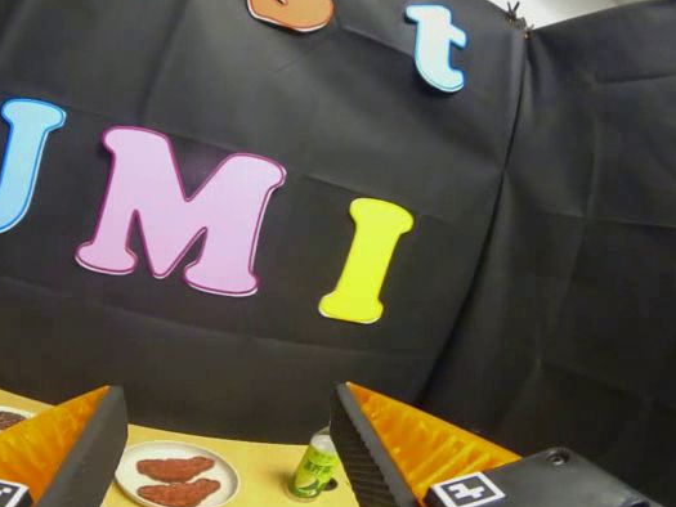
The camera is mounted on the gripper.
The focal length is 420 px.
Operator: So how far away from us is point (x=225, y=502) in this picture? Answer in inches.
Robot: It's about 20.2 in away.
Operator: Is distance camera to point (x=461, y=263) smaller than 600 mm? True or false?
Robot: False
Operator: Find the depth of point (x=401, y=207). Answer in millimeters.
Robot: Somewhere near 934 mm.
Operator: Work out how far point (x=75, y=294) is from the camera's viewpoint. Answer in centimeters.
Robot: Maybe 66.3 cm.
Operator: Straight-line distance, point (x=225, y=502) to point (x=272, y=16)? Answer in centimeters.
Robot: Close to 103.5 cm.
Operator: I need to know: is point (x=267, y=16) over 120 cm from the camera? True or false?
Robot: False
